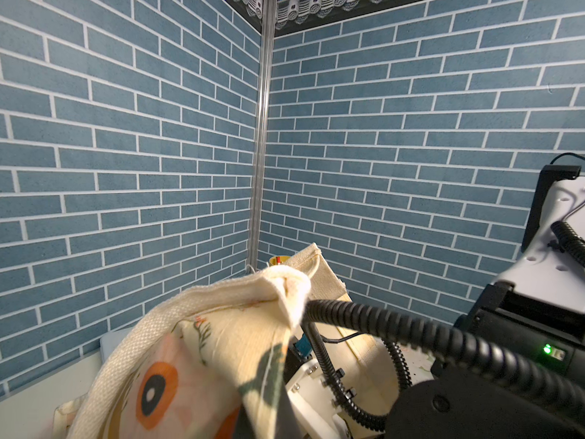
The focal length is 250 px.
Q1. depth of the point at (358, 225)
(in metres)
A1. The point at (358, 225) sits about 0.838 m away.

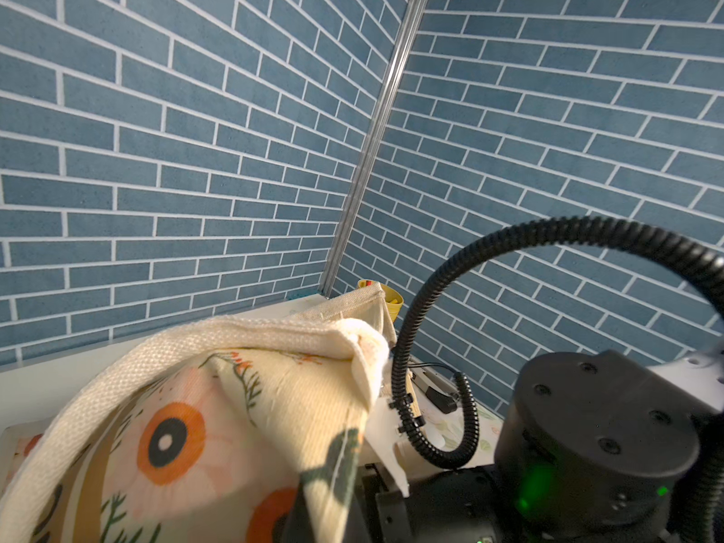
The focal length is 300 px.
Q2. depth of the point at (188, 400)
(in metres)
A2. The point at (188, 400) sits about 0.102 m away.

